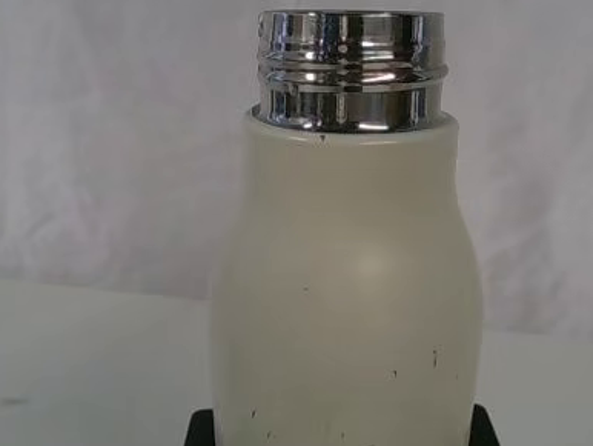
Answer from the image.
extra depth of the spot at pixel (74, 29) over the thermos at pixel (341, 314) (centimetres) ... 42
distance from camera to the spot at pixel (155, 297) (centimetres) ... 53
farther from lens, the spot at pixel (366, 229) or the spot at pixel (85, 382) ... spot at pixel (85, 382)
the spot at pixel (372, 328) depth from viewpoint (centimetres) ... 12
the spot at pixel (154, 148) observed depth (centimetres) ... 55
